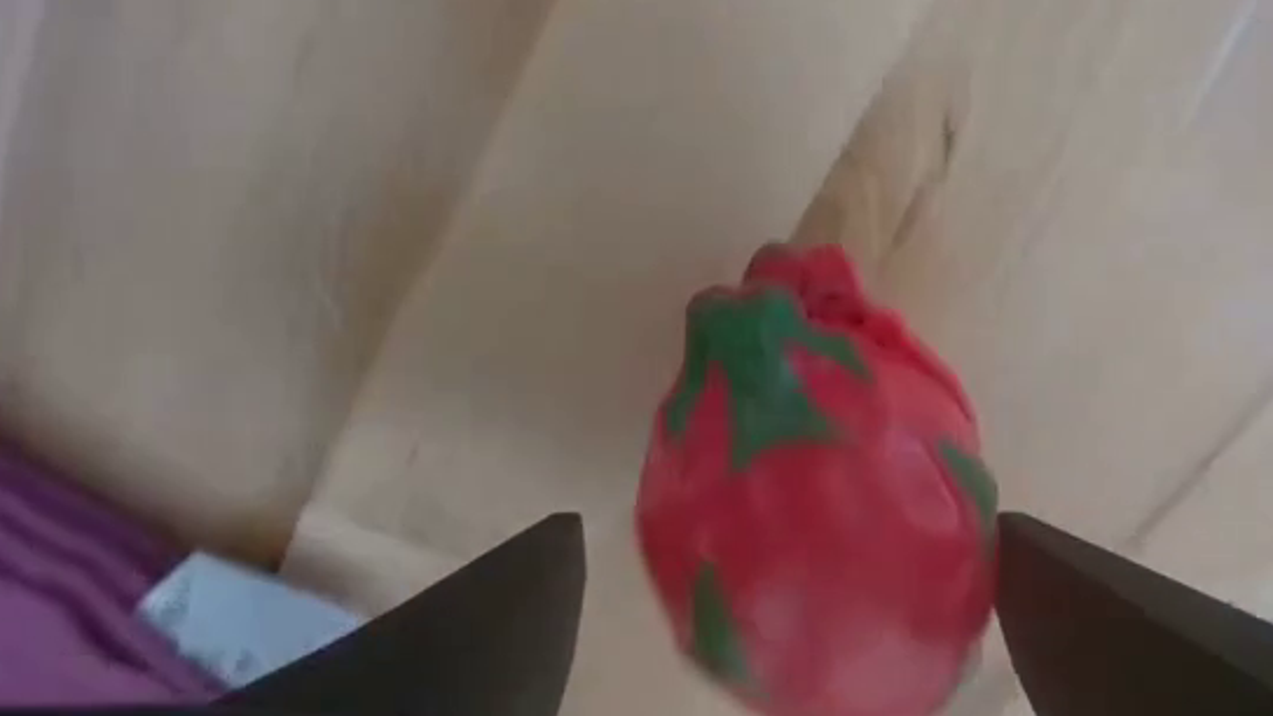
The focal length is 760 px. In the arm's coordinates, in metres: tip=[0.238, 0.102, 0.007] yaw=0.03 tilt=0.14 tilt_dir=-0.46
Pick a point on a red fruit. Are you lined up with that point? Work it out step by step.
Red fruit: pixel (817, 527)
Spot straight below the gripper: (799, 536)
Offset right in the picture ~ -0.004 m
Offset up in the picture ~ 0.016 m
Picture right, in the arm's axes = (cos(yaw), sin(yaw)) = (cos(0.03), sin(0.03)) = (1.000, 0.030)
Picture up, in the arm's axes = (-sin(yaw), cos(yaw)) = (-0.030, 1.000)
Move = offset right * picture right + offset up * picture up = -0.004 * (1.000, 0.030) + 0.016 * (-0.030, 1.000) = (-0.004, 0.016) m
Goal = tip + move = (0.238, 0.102) + (-0.004, 0.016) = (0.234, 0.118) m
Length of the move = sqrt((-0.004)**2 + 0.016**2) = 0.016 m
Lined up (within 0.02 m)? 0.016 < 0.02, so yes
